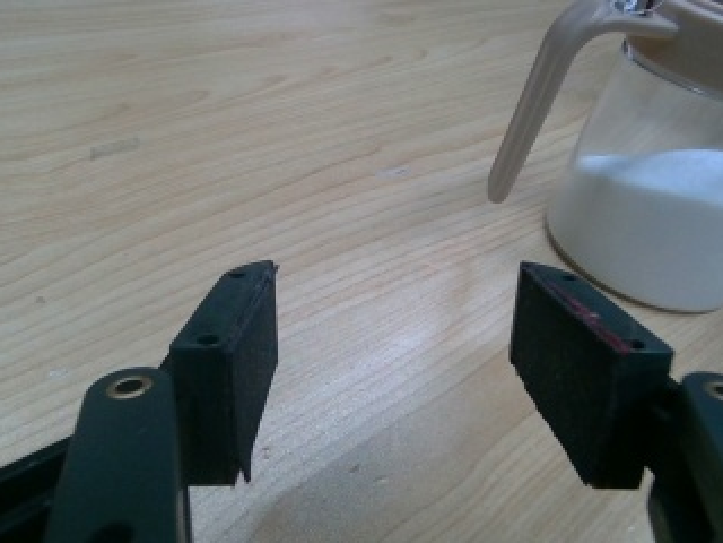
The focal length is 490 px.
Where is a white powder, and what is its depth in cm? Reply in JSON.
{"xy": [672, 220], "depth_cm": 15.9}
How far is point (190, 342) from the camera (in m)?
0.070
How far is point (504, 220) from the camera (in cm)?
20.9
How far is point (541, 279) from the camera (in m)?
0.091
